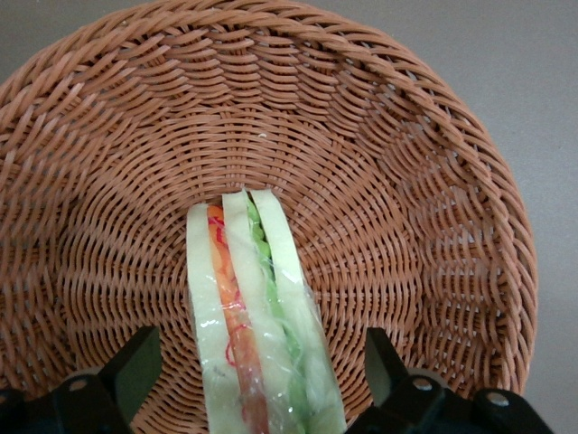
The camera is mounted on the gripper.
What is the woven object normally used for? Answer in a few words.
Holding or carrying things
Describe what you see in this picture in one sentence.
A packaged sandwich with orange-red and green fillings lies in a round brown wicker basket on a plain grey surface, with two black gripper fingers at the bottom edge.
Estimate the real-world distance between the sandwich at (256, 308) and the surface at (439, 27). (Unit: centimetres) Digits only.
20
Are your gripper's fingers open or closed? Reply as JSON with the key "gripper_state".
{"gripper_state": "open"}
